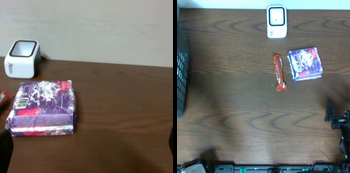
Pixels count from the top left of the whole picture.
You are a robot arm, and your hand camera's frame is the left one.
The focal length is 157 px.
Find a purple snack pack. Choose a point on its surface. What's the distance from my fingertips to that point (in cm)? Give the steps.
Where the fingertips would meet: at (87, 143), depth ~ 9.5 cm
Purple snack pack: at (43, 106), depth ~ 28.1 cm
Forward = object depth - fingertip depth = 28.1 - 9.5 = 18.6 cm
Right of the fingertips ~ -7.9 cm
Down from the fingertips ~ 0.3 cm
Total distance = sqrt(forward**2 + right**2 + down**2) = sqrt(18.6**2 + (-7.9)**2 + 0.3**2) = 20.2 cm
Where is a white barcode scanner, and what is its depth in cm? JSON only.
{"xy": [22, 59], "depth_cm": 45.3}
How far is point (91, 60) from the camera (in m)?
0.608
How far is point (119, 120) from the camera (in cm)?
34.1
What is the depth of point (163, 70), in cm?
57.0
